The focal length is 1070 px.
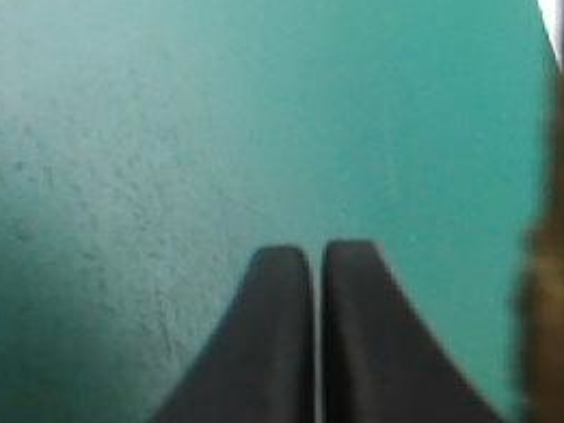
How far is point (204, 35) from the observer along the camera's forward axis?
511mm

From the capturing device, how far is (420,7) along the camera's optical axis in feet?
2.310

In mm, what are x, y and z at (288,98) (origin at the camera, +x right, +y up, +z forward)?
(3, 59, 556)

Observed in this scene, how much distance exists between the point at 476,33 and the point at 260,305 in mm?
697

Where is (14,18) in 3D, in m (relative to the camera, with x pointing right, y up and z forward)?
(-0.106, 0.076, 0.418)

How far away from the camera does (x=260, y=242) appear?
512 millimetres

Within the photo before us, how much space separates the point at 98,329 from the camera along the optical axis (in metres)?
0.422

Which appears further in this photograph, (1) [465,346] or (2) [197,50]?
(1) [465,346]

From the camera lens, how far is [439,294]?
25.00 inches

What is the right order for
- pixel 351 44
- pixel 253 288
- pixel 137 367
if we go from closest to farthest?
pixel 253 288 < pixel 137 367 < pixel 351 44

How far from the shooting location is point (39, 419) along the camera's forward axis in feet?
1.290

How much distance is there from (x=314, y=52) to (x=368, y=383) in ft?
1.659

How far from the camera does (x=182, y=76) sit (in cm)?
49.2

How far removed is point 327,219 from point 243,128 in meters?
0.074

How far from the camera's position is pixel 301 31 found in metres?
0.580

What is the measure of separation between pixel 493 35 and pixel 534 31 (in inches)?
3.52

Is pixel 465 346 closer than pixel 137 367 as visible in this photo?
No

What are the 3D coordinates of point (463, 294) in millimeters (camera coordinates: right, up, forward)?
(110, -49, 660)

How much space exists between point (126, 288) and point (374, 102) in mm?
242

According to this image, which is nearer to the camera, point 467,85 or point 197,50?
point 197,50

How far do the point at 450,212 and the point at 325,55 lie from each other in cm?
14.2

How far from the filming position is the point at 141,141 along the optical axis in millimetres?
462

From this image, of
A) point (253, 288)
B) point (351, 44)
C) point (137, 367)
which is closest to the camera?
point (253, 288)
